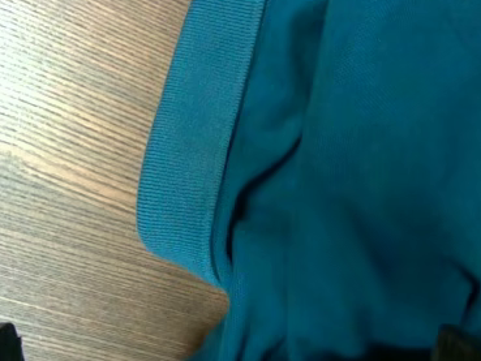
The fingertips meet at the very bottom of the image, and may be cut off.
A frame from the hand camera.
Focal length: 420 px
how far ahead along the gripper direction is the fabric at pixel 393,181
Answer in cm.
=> 8.4
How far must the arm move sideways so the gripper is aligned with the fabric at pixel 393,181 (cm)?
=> right by 6.6
